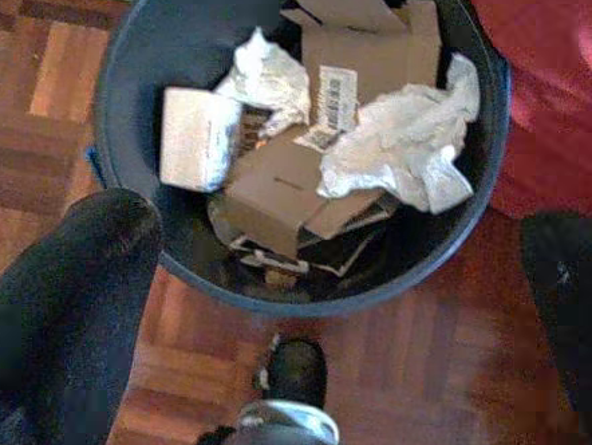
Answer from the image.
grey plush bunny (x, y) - can't see any grey plush bunny
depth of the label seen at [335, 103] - 50 cm
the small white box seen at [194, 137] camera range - 44 cm
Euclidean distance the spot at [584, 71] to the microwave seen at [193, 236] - not found
